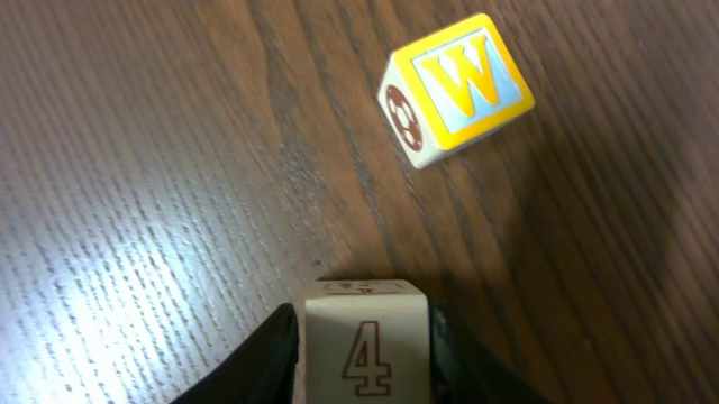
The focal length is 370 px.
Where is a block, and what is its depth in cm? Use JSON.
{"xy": [455, 93], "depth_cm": 9.4}
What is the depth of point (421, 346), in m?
0.085
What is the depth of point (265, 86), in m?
0.123
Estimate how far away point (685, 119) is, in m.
0.131
